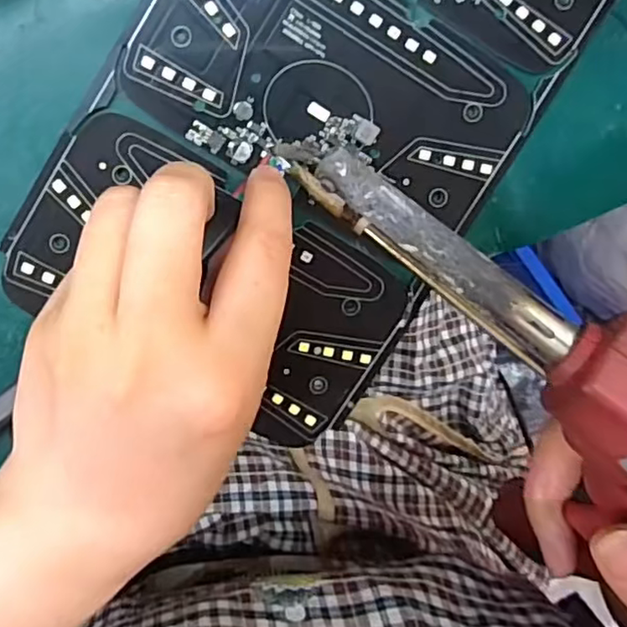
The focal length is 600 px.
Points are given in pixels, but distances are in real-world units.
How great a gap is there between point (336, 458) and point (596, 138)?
0.680ft

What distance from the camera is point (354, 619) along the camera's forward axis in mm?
223

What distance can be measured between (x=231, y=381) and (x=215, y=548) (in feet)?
0.61

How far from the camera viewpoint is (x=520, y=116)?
8.27 inches

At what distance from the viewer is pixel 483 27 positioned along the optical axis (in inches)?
7.73

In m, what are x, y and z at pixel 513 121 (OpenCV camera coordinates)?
(0.070, -0.069, 0.210)

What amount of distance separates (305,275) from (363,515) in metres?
0.15

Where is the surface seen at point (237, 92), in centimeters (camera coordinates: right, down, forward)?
(-2.5, -7.4, 18.8)

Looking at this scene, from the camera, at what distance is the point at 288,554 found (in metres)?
0.31

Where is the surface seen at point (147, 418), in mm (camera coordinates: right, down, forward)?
(-39, 23, 146)

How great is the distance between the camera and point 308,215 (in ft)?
0.68

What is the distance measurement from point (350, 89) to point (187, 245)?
89 millimetres

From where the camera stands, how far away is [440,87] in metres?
0.20

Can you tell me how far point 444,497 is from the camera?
363 mm

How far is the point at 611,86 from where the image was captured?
21.4 centimetres

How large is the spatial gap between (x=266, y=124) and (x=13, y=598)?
160 millimetres

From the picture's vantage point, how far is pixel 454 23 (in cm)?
19.4
